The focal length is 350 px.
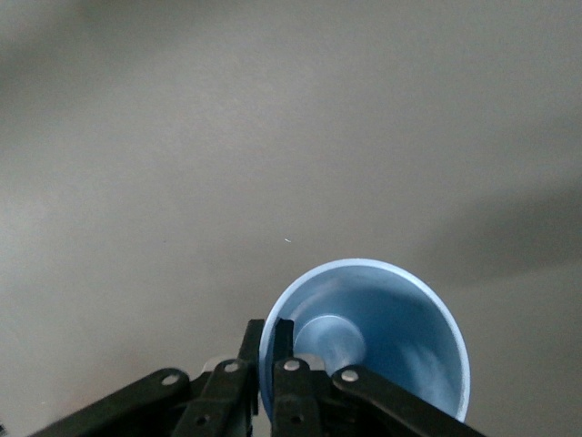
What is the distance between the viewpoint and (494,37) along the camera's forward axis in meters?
0.323

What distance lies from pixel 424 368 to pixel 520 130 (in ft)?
0.950

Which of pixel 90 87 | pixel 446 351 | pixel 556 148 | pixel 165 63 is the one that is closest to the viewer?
pixel 446 351

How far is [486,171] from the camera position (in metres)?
0.360

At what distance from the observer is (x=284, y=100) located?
15.73 inches

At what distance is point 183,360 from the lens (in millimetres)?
586

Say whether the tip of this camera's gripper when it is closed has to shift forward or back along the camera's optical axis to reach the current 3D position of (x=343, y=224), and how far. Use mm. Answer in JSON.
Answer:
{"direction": "forward", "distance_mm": 261}

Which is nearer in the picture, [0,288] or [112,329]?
[112,329]

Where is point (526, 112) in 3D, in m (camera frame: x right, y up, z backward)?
(0.222, 0.105, -0.334)

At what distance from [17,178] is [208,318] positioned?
38.6 centimetres

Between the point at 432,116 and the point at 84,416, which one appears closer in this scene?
the point at 84,416

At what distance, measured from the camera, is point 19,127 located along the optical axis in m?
0.530

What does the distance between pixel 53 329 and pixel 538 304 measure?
2.590 feet

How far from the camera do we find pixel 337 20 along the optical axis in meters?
0.357

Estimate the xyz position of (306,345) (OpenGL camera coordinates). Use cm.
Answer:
(0.8, -7.5, -21.4)

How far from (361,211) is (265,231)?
0.128 meters

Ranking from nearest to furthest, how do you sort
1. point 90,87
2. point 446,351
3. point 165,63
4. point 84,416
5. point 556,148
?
point 84,416 → point 446,351 → point 556,148 → point 165,63 → point 90,87

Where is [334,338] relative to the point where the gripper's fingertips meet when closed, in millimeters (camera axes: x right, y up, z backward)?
(36, -10, -56)

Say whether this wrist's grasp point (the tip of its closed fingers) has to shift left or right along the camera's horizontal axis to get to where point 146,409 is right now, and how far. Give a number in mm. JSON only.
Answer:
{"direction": "left", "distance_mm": 31}

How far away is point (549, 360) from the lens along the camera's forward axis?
403 mm

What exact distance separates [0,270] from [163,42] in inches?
21.76

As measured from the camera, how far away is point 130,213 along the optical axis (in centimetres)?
51.9

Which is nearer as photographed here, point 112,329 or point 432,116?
point 432,116

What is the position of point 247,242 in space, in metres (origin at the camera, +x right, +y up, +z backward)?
(-0.062, -0.027, -0.474)

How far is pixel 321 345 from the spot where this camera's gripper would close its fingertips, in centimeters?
6.3

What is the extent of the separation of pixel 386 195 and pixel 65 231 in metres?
0.512

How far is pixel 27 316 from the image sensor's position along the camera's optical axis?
26.67 inches
